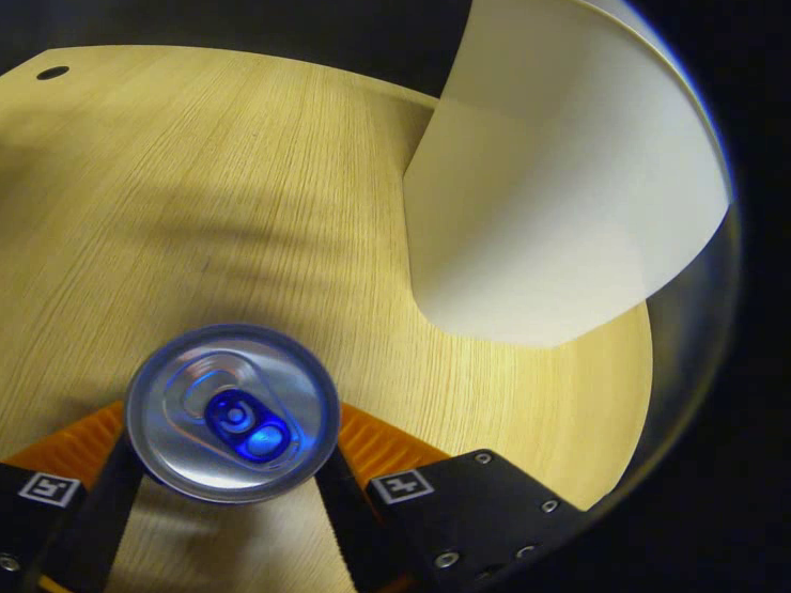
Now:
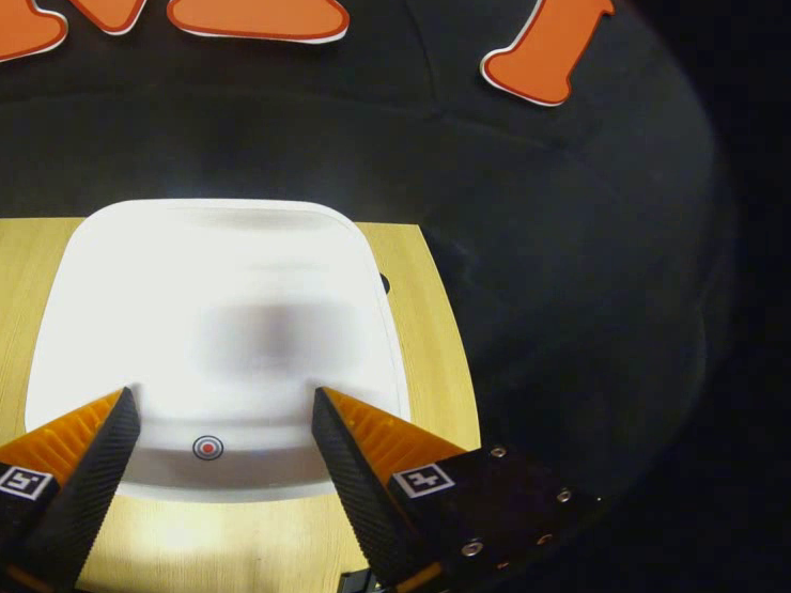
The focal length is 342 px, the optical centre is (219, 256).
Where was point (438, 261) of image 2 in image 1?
hidden
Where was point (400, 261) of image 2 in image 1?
hidden
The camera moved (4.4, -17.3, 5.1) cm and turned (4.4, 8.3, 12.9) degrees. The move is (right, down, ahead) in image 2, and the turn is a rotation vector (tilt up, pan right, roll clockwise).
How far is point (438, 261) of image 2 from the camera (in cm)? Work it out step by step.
Match in image 1: hidden, so can't triangulate
Depth ≈ 61.7 cm
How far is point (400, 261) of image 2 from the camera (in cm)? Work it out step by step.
Match in image 1: hidden, so can't triangulate
Depth ≈ 55.4 cm
